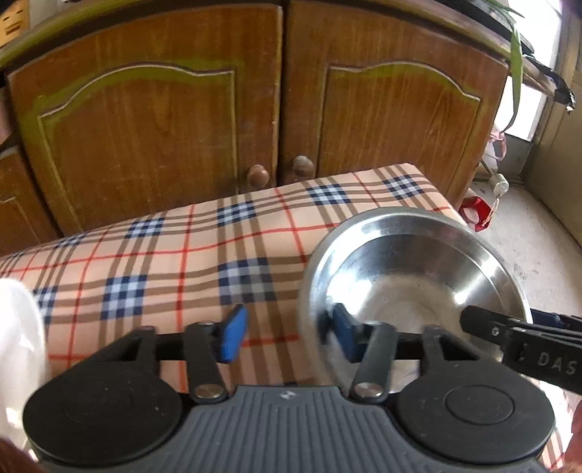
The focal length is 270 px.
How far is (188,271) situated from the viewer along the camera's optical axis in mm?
211

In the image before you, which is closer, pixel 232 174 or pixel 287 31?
pixel 287 31

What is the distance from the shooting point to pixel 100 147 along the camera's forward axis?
271 millimetres

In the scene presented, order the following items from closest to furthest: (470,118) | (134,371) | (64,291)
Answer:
(134,371), (64,291), (470,118)

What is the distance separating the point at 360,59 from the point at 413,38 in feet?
0.279

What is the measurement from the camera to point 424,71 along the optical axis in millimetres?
276

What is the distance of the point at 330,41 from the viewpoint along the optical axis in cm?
24.1

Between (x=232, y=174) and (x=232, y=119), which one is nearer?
(x=232, y=119)

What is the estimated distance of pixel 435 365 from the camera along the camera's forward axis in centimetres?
6.6

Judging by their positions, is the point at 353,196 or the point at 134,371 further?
the point at 353,196

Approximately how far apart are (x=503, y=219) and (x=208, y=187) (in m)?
1.396

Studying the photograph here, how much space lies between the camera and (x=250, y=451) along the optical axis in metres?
0.042

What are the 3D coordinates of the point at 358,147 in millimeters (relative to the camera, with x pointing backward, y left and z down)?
(-355, -97, -142)

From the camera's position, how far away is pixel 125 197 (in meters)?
0.332

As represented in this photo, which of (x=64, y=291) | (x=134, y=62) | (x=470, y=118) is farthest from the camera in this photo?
(x=470, y=118)

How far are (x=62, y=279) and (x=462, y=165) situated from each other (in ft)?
1.975

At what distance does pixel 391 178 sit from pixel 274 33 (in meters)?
0.227

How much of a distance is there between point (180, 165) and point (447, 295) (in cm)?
33.2

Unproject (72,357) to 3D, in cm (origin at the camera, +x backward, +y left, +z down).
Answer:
(-14.6, 16.8, 8.4)

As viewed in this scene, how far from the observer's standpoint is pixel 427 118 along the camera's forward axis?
332 millimetres

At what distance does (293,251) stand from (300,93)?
0.642 feet

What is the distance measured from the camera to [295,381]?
159mm

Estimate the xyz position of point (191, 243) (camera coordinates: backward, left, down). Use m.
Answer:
(-0.240, 0.091, -0.004)
